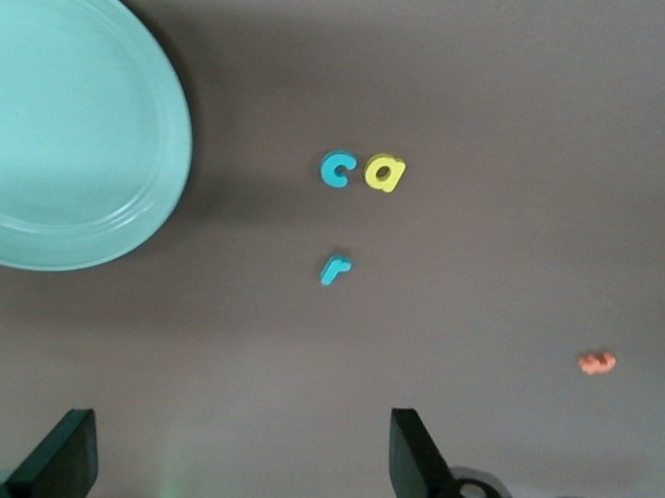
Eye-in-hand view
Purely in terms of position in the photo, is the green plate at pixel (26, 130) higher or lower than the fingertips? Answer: The green plate at pixel (26, 130) is higher in the photo.
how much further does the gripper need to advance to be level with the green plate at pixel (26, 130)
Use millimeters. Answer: That'd be 160 millimeters.
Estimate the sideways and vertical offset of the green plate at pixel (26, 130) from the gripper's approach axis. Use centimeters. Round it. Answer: Move 15 centimeters left and 11 centimeters up.
